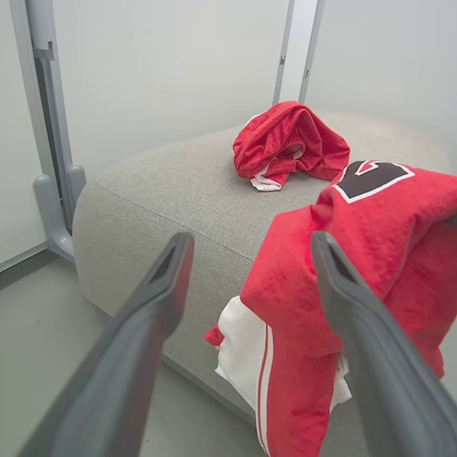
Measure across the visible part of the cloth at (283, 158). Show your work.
True size ≈ 13.0 cm
Endpoints: (257, 189), (318, 118)
Size in the image = √((318 - 257)² + (189 - 118)²) = 94 px
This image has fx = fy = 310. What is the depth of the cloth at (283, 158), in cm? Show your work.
Depth = focal length · true size / size in the image = 310 · 13.0 / 94 = 42.9 cm
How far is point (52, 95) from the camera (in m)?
0.619
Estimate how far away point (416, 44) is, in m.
1.103
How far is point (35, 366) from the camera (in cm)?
54.1
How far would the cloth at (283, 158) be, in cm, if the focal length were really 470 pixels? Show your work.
Depth = focal length · true size / size in the image = 470 · 13.0 / 94 = 65.0 cm
